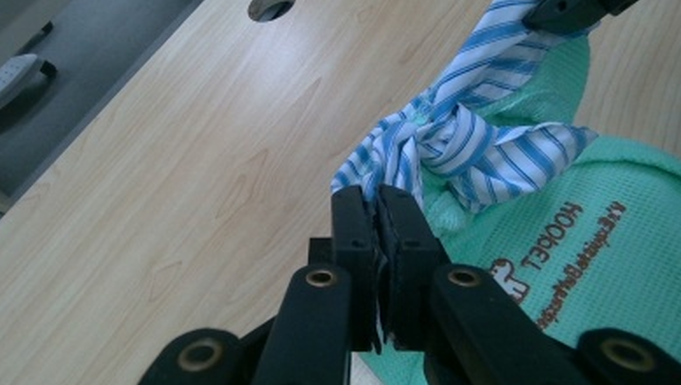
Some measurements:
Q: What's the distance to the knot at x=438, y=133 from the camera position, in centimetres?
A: About 11.0cm
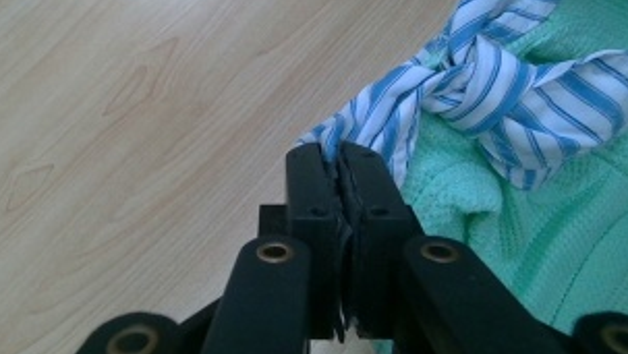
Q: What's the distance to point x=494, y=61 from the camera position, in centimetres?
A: About 10.1cm
